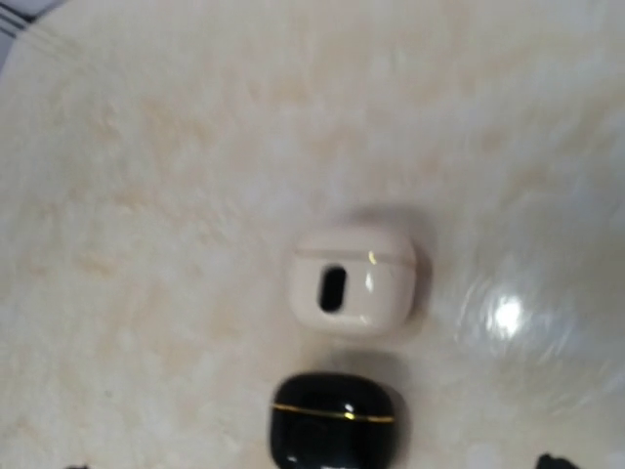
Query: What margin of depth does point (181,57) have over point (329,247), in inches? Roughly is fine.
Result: 6
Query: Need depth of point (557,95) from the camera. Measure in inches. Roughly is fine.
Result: 7
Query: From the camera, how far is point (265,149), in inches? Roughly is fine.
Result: 11
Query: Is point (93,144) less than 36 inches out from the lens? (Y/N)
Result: Y.
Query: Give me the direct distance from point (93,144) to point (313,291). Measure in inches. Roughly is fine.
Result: 12
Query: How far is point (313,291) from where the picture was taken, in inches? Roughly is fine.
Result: 8
